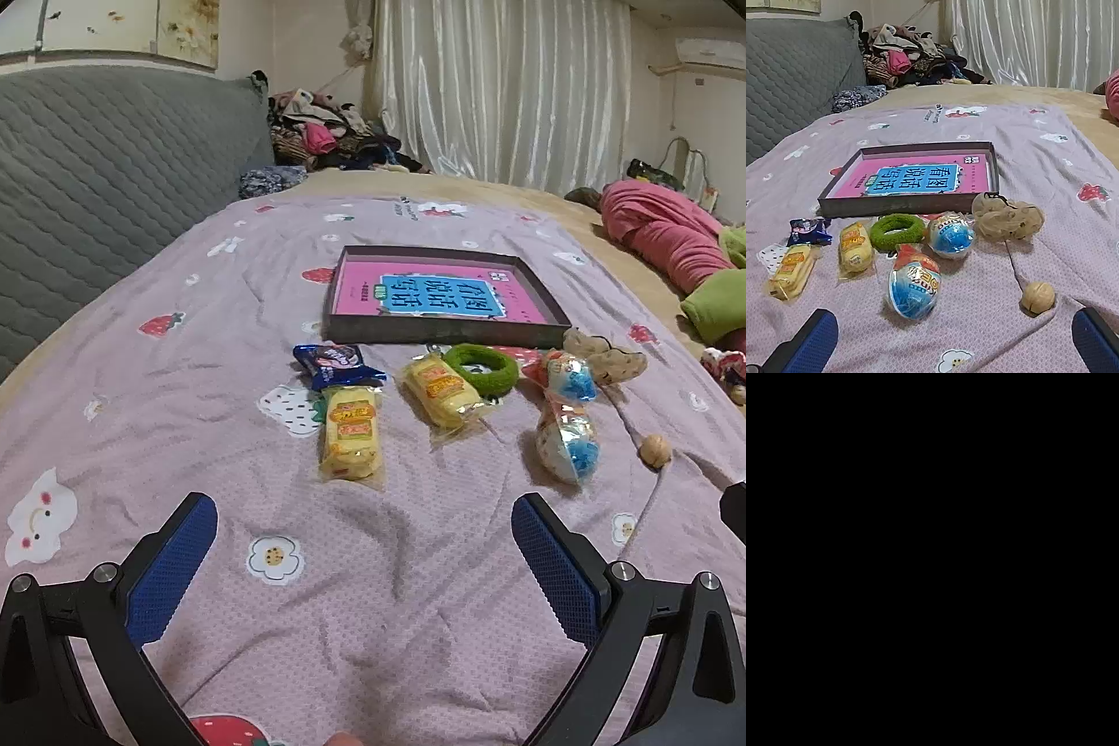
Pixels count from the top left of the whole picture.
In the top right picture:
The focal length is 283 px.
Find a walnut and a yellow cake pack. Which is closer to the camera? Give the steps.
Walnut: pixel (1038, 297), depth ≈ 26.2 cm
Yellow cake pack: pixel (792, 271), depth ≈ 29.6 cm
Comparison: 26.2 < 29.6
Closer to the camera: walnut
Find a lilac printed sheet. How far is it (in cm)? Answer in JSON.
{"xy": [1051, 367], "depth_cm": 21.3}
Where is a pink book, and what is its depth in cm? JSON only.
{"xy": [909, 180], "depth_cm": 53.0}
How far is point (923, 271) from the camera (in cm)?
25.5
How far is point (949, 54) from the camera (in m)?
2.22
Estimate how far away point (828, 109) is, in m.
1.24
